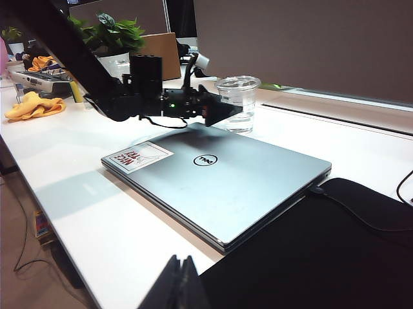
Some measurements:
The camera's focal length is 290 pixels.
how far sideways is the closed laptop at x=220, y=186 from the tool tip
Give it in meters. right: 0.018 meters
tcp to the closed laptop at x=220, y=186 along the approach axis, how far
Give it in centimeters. about 26.1 centimeters
